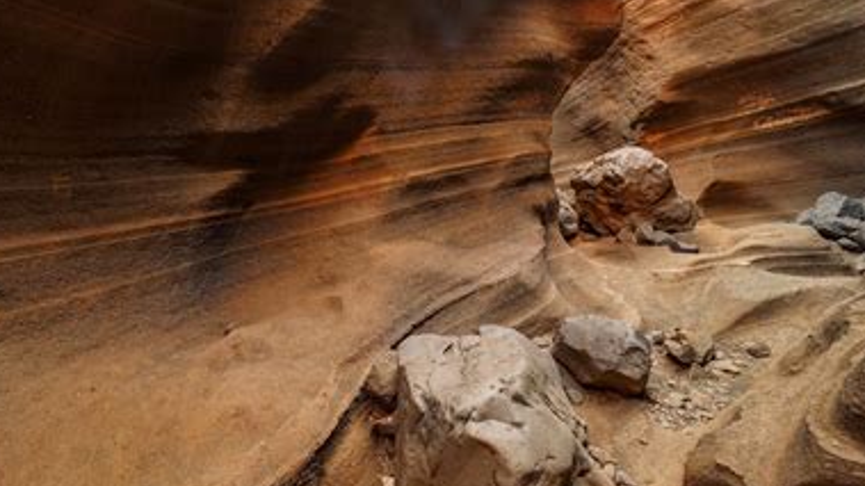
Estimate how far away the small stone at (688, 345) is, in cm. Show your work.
Opposite edges: (662, 346), (714, 346)
Physical size ≈ 33.5 cm
Size in pixels = 714 − 662 = 52 px
Focal length ≈ 500 px
Distance from the camera = focal length × physical size / size in pixels = 500 × 33.5 / 52 = 322.1 cm
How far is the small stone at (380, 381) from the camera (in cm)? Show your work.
Opposite edges: (390, 349), (386, 407)
Physical size ≈ 29.5 cm
Size in pixels = √((390 − 386)² + (407 − 349)²) = 58 px
Distance from the camera = focal length × physical size / size in pixels = 500 × 29.5 / 58 = 254.3 cm
